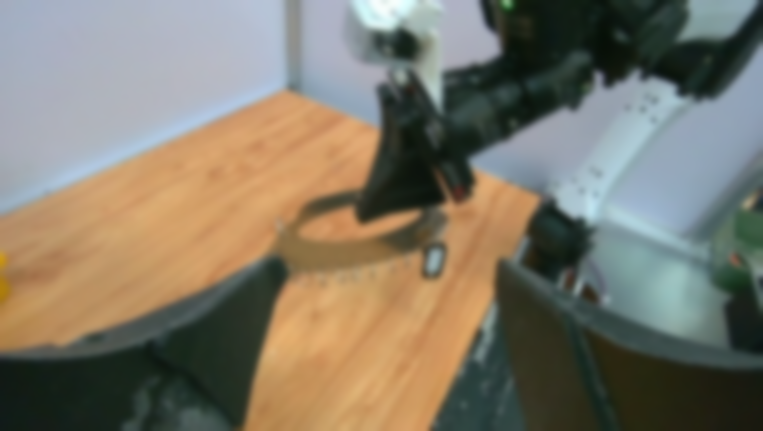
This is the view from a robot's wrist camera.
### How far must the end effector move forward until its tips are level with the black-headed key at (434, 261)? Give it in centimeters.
Looks like 12.7 centimeters.

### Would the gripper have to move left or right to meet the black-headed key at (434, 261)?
Looks like right.

